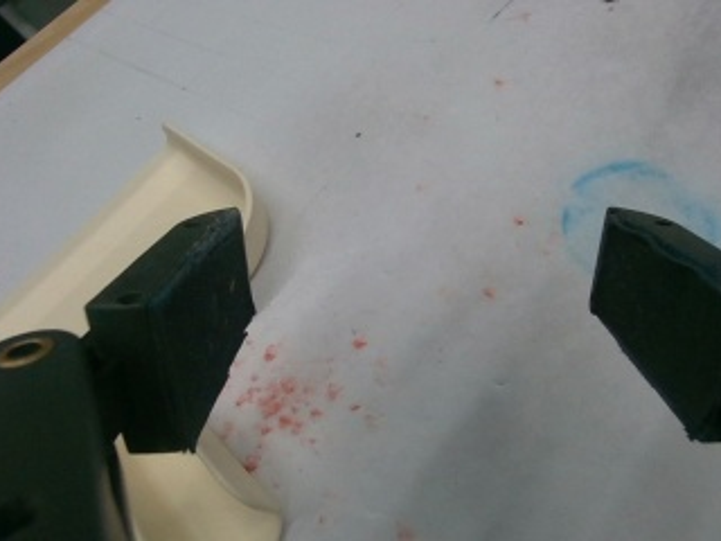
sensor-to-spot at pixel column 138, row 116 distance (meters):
0.28
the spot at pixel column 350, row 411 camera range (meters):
0.15
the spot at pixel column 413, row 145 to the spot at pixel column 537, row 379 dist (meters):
0.11
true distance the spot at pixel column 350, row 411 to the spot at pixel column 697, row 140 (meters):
0.15
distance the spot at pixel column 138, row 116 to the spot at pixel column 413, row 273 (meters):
0.20
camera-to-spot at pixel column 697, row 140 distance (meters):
0.16
